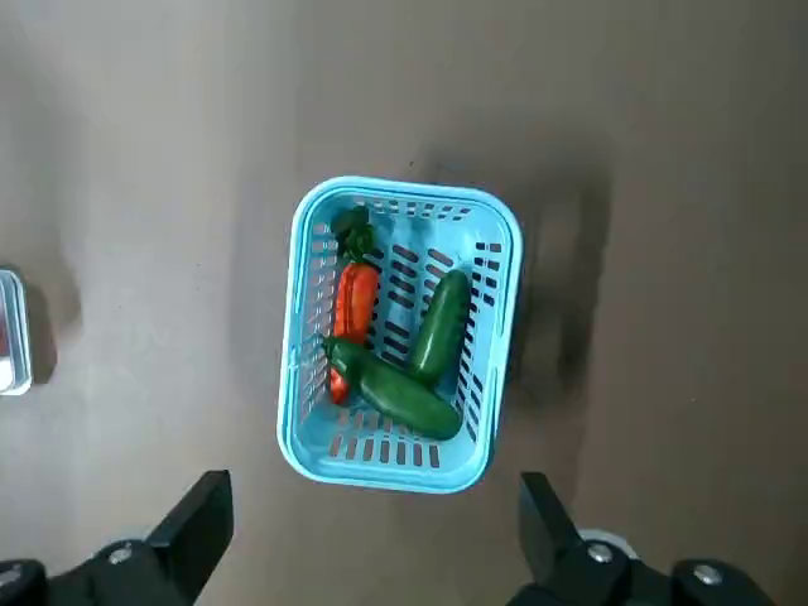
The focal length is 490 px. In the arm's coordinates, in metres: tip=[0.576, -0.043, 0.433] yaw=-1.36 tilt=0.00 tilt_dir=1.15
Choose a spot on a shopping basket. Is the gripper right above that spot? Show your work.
Shopping basket: pixel (303, 316)
Where the gripper would land: (401, 310)
Gap right in the image: about -0.086 m
Gap up in the image: about 0.012 m
Image right, in the arm's axes = (cos(yaw), sin(yaw)) = (cos(-1.36), sin(-1.36)) = (0.209, -0.978)
Image up, in the arm's axes = (-sin(yaw), cos(yaw)) = (0.978, 0.209)
Move = gap right * image right + gap up * image up = -0.086 * (0.209, -0.978) + 0.012 * (0.978, 0.209) = (-0.006, 0.087) m
Goal = tip + move = (0.576, -0.043) + (-0.006, 0.087) = (0.570, 0.044) m
Distance to move = sqrt((-0.006)^2 + 0.087^2) = 0.087 m
Lined up (within 0.02 m)? 0.087 >= 0.02, so no
